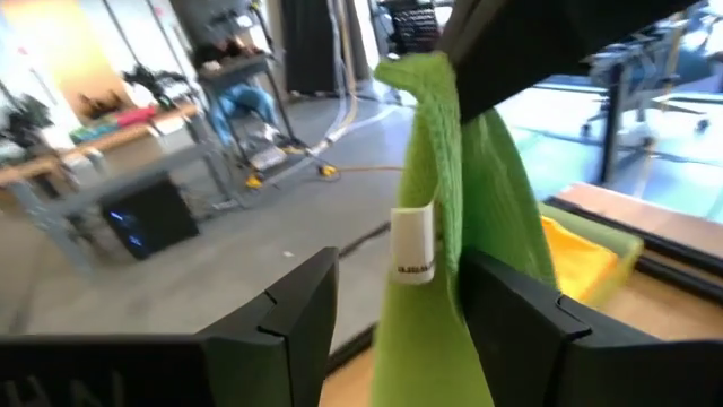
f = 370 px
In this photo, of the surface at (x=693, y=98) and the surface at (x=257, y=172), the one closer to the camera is the surface at (x=693, y=98).
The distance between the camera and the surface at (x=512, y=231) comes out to 0.1 m.
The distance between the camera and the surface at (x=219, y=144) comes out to 3.3 m.
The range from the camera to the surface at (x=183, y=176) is 3.2 m.
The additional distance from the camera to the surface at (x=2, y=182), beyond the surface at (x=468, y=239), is 2.5 m.
